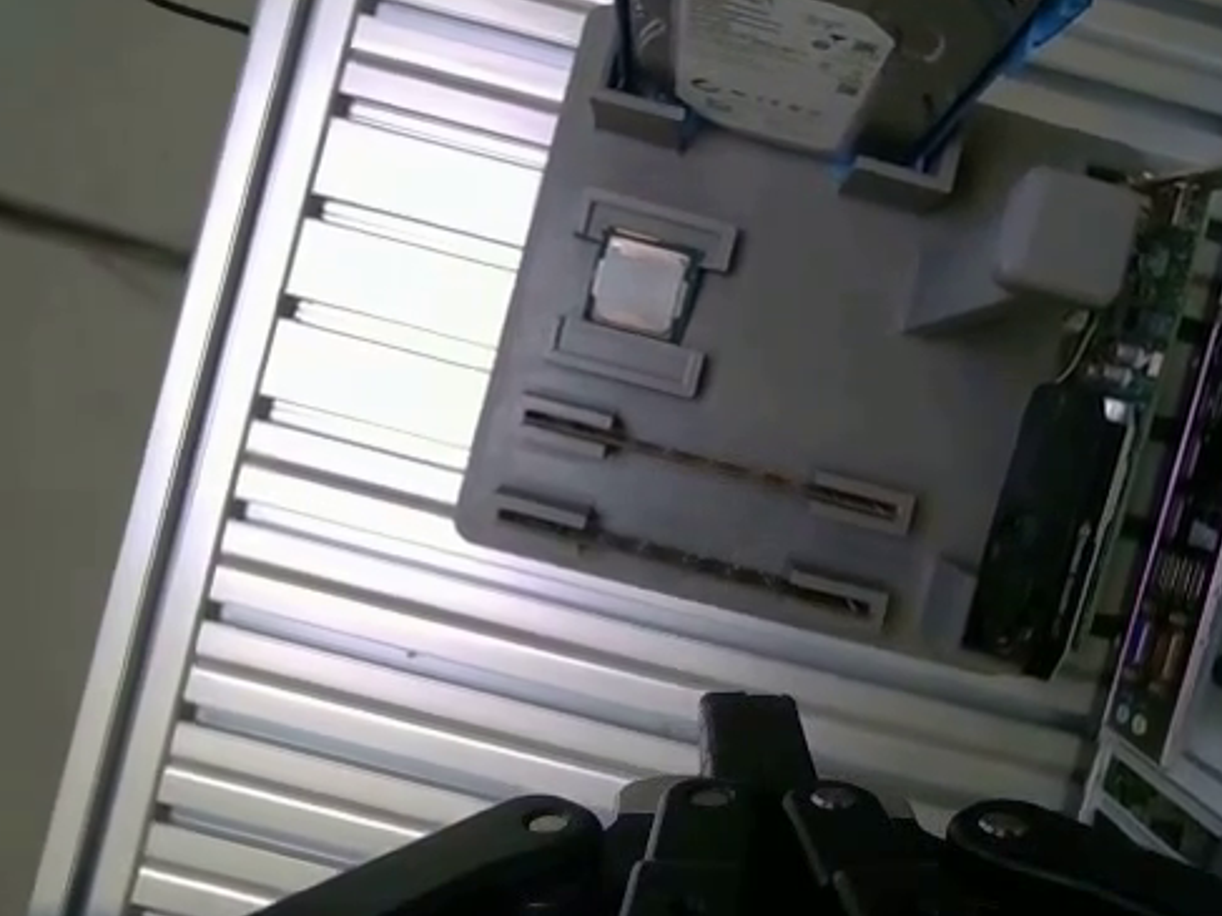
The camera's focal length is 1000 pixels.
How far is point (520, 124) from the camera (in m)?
0.37
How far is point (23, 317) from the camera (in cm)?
115.8
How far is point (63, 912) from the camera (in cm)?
37.3
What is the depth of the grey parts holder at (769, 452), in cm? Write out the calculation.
Physical size ≈ 16.4 cm
Edge pixels: (733, 608), (846, 173)
Apparent size = sqrt((846 - 733)^2 + (608 - 173)^2) = 449 px
Distance = focal length * physical size / apparent size = 1000 * 16.4 / 449 = 36.5 cm
